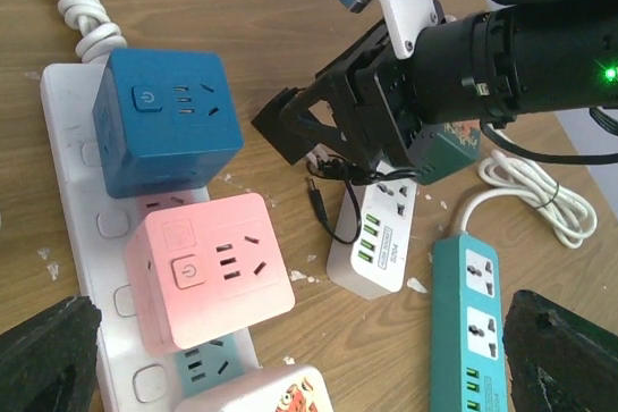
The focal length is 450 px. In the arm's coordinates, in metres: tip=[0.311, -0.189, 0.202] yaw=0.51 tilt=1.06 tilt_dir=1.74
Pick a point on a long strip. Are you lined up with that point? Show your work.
Long strip: pixel (67, 135)
Going straight down, the gripper lands at: (133, 374)
Offset right in the image ≈ -0.058 m
Offset up in the image ≈ 0.118 m
Image right, in the arm's axes = (cos(yaw), sin(yaw)) = (cos(0.51), sin(0.51)) = (0.873, 0.488)
Image up, in the arm's axes = (-sin(yaw), cos(yaw)) = (-0.488, 0.873)
Move = offset right * image right + offset up * image up = -0.058 * (0.873, 0.488) + 0.118 * (-0.488, 0.873) = (-0.108, 0.075) m
New position = tip + move = (0.311, -0.189) + (-0.108, 0.075) = (0.203, -0.114) m
Length of the move = sqrt((-0.108)^2 + 0.075^2) = 0.131 m
Lined up (within 0.02 m)? 0.131 >= 0.02, so no
